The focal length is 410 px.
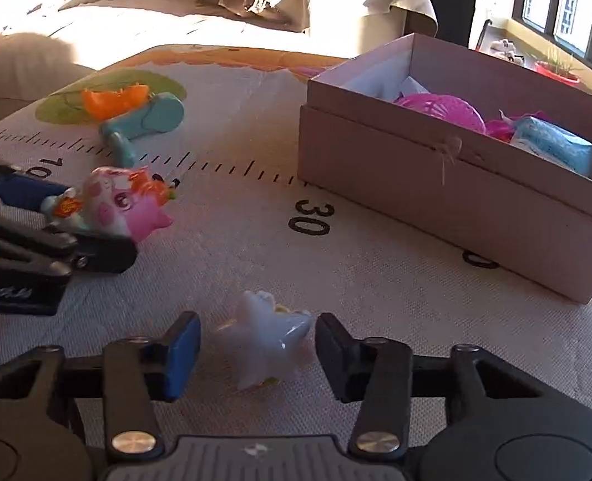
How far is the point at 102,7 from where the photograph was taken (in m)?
1.152

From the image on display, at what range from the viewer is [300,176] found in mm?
265

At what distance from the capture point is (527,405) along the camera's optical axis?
64mm

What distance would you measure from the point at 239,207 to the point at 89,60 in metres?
0.974

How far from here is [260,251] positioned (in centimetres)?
21.6

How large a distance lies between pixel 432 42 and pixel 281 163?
0.613ft

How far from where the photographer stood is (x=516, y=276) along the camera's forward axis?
21.0 centimetres

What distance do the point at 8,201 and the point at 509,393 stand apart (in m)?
0.229

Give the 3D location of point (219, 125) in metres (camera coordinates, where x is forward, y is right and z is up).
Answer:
(0.321, -0.061, 0.092)

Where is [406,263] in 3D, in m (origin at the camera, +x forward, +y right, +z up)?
(0.215, 0.059, -0.013)

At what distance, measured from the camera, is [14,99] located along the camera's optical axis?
99.7cm

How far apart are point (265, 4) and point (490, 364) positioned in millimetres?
971

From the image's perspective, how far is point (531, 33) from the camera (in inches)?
111.90

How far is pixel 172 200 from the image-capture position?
245 mm

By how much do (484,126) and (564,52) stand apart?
10.381 feet

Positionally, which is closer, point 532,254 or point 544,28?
point 532,254

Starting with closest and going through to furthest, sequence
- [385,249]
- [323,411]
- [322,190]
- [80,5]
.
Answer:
[323,411] → [385,249] → [322,190] → [80,5]

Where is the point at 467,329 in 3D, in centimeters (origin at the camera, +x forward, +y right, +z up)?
(18.3, 8.3, -4.3)

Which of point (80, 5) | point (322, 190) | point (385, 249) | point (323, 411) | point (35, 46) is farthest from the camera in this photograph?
point (80, 5)

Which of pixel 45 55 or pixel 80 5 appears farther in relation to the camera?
pixel 80 5

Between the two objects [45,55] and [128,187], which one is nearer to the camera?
[128,187]

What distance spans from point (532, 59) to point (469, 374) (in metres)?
3.381

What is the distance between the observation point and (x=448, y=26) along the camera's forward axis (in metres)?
1.282
